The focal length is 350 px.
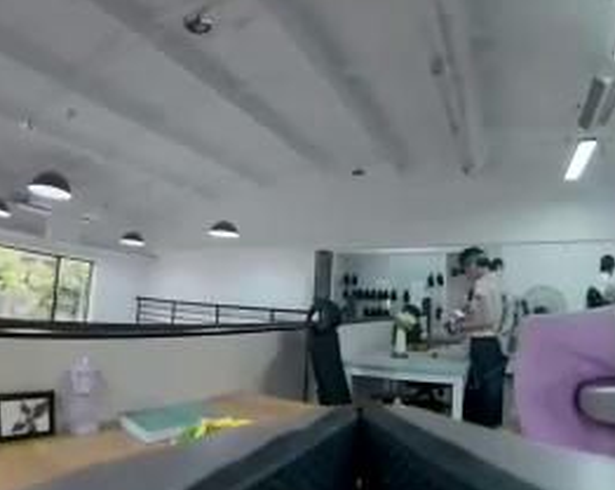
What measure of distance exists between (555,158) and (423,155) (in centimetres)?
208.3

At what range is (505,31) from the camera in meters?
2.492

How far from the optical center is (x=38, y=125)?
420.4 cm

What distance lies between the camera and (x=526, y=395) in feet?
0.750

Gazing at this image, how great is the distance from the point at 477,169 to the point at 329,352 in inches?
184.30

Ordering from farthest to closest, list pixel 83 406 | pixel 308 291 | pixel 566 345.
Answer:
pixel 308 291
pixel 83 406
pixel 566 345

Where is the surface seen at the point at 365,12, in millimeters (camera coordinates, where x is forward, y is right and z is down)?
(2724, 463, -2051)

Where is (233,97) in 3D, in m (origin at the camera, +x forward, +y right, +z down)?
(4.018, -0.908, -1.755)

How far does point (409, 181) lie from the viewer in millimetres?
5851

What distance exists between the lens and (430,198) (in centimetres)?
567.7

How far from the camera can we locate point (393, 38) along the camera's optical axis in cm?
298.2

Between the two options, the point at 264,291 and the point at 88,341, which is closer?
the point at 88,341

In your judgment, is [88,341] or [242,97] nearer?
[88,341]

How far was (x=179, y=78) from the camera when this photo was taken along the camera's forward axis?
3791 millimetres

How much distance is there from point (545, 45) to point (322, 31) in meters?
2.104

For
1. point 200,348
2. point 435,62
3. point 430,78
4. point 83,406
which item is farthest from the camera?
point 430,78

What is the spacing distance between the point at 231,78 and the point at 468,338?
12.017ft

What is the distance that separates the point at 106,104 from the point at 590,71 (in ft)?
18.042

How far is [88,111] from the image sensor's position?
4240 mm

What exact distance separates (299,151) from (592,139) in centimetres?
399.6

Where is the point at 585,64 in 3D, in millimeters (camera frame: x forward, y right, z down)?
(2544, 2646, -1765)

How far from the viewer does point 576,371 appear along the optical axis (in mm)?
204
